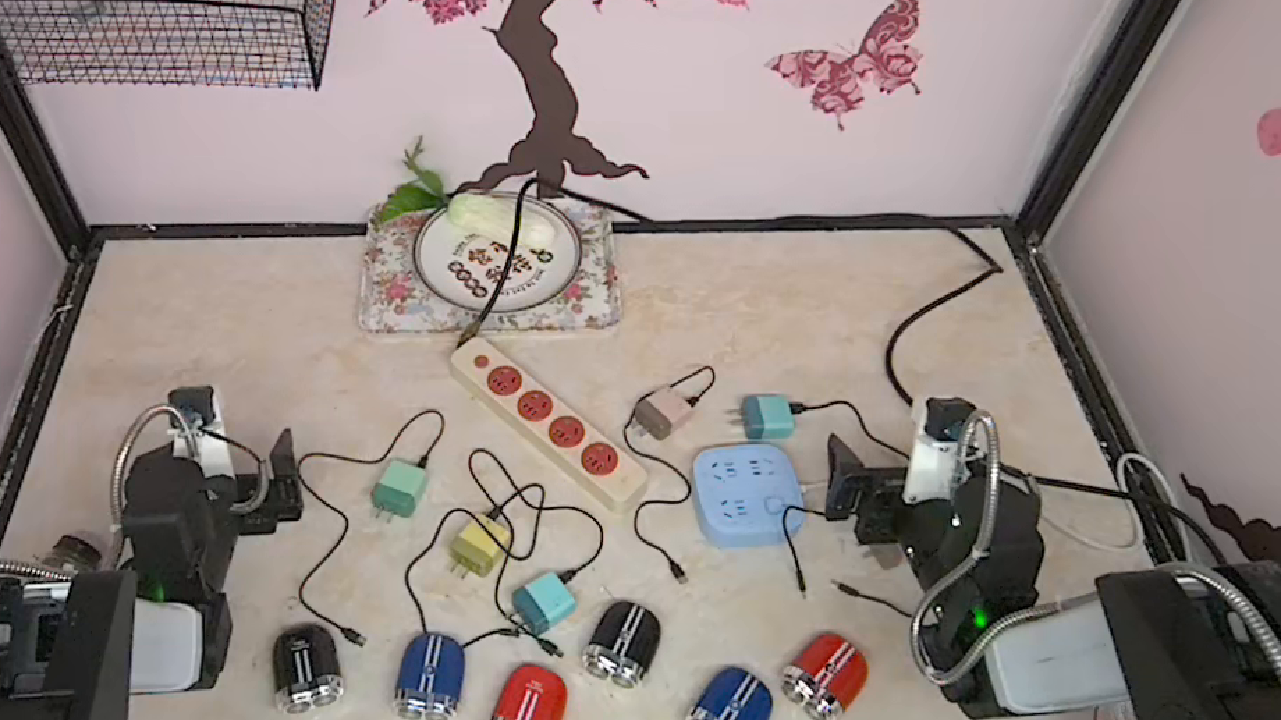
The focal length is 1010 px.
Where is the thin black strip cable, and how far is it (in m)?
(621, 220), 1.252 m
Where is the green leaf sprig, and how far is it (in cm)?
(426, 194), 121.1 cm
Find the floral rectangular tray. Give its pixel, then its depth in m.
(393, 297), 1.159 m
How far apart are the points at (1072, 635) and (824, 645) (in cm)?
29.9
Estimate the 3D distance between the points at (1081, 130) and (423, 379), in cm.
79.0
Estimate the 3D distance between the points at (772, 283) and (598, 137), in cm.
26.9
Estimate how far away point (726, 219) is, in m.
1.27
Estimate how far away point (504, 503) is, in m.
0.98
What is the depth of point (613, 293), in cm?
115.7
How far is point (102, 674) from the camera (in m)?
0.49
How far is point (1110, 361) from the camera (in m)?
1.15
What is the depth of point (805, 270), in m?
1.19
